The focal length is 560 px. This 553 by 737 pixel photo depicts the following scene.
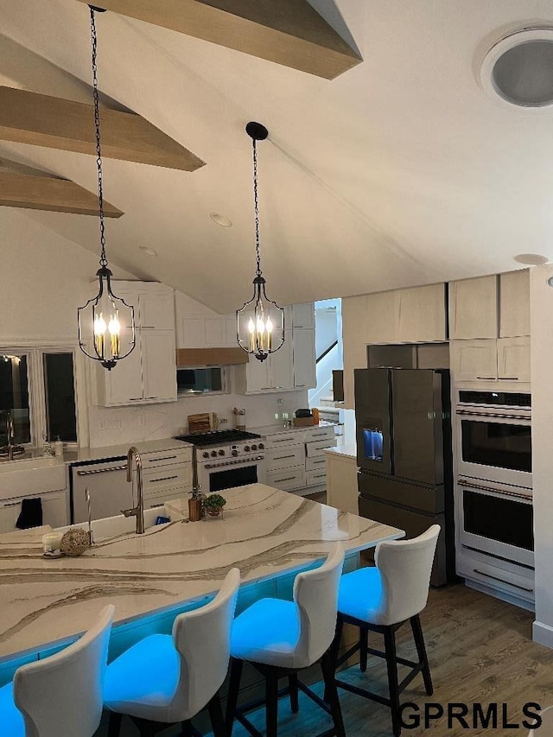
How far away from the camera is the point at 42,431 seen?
5.62 meters

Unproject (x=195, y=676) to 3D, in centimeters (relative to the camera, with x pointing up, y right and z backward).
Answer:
(-108, -28, -198)

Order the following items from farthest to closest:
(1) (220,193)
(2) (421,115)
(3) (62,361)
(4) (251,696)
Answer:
(3) (62,361)
(1) (220,193)
(4) (251,696)
(2) (421,115)

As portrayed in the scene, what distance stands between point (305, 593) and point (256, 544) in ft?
2.02

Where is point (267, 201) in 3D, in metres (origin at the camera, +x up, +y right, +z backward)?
(1.11, -0.06, -3.74)

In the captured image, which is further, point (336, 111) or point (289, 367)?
point (289, 367)

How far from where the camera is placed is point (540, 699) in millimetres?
2875

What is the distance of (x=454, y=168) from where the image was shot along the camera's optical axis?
2.62 meters

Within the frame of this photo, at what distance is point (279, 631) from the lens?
2.37 meters

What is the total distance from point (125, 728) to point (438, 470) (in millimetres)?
2677

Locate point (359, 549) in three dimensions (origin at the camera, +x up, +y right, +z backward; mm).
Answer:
(-892, 412, -2783)

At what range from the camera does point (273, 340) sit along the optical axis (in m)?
6.84

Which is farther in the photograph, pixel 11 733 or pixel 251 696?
pixel 251 696

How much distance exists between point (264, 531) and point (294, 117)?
2.09 meters

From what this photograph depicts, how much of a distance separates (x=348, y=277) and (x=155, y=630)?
2.98m

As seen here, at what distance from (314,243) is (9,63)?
86.7 inches

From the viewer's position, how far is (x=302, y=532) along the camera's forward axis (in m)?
2.98

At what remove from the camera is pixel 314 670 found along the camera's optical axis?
10.0 ft

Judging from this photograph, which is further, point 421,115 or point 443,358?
point 443,358

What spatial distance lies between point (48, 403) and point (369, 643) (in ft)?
12.6

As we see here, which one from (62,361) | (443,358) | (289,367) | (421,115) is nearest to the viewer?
(421,115)

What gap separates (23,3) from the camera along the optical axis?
8.88ft

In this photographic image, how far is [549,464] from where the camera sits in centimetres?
338
